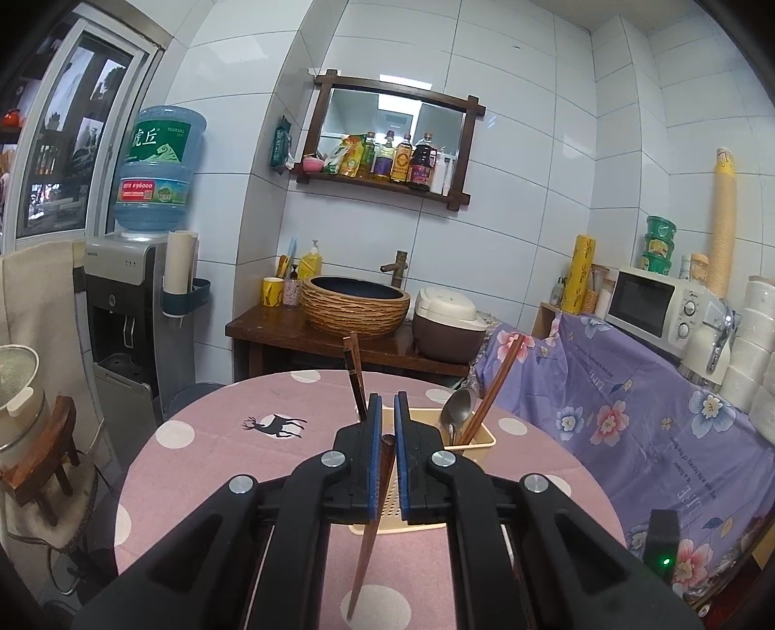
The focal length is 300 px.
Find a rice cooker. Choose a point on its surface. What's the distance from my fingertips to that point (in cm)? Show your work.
Where the fingertips would meet: pixel (387, 402), depth ≈ 13.1 cm
Rice cooker: pixel (448, 329), depth ≈ 84.5 cm
Ahead = object depth - fingertip depth = 84.5 - 13.1 = 71.4 cm
Right of the fingertips ≈ 17.2 cm
Down from the fingertips ≈ -2.3 cm
Total distance = sqrt(ahead^2 + right^2 + down^2) = sqrt(71.4^2 + 17.2^2 + (-2.3)^2) = 73.5 cm
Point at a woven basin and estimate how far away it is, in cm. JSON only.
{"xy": [337, 305], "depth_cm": 87.8}
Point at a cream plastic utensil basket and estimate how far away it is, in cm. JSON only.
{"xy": [391, 524], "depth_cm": 30.0}
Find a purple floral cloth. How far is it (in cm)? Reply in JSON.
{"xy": [614, 420], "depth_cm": 68.7}
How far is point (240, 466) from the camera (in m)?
0.352
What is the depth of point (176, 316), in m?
0.672
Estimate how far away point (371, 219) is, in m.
1.213
